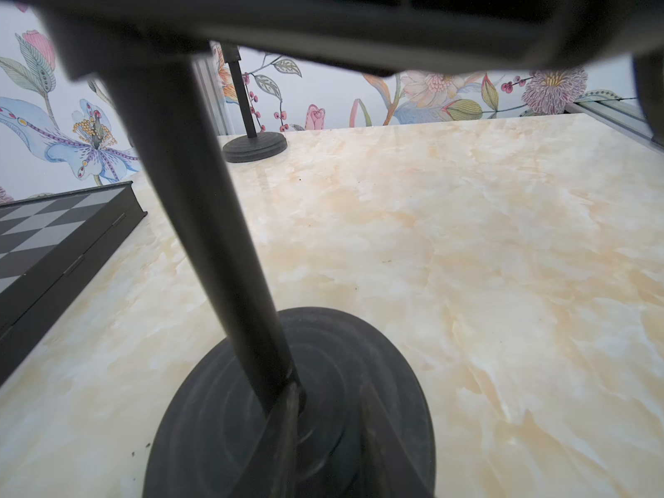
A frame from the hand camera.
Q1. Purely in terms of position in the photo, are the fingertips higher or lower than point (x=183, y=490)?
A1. Higher

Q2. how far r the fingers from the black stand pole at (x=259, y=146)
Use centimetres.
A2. 43.0 centimeters

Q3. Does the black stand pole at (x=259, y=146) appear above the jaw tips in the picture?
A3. Yes

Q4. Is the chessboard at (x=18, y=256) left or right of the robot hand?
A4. Left

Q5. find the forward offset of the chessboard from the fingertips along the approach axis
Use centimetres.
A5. 11.3 centimeters

